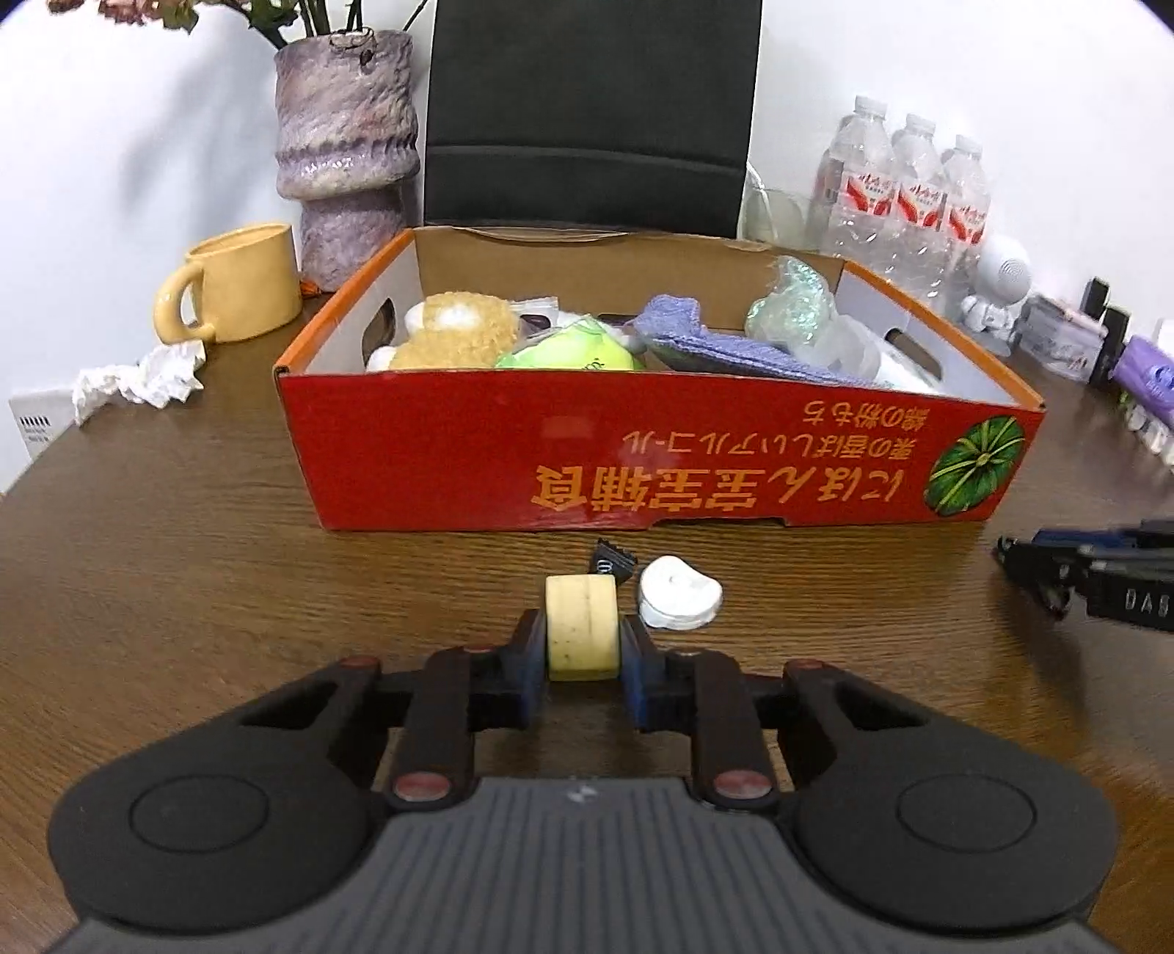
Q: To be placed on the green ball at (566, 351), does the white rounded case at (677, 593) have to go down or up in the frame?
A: up
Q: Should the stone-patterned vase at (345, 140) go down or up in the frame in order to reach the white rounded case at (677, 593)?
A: down
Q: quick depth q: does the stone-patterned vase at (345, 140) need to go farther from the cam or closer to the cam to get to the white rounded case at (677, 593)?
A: closer
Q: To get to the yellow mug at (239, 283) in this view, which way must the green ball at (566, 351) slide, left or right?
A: left
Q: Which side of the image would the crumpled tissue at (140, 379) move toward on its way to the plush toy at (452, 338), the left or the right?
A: right
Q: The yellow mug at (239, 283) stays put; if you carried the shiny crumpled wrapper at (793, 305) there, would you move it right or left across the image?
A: left
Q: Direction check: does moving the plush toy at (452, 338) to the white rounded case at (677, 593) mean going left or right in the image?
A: right
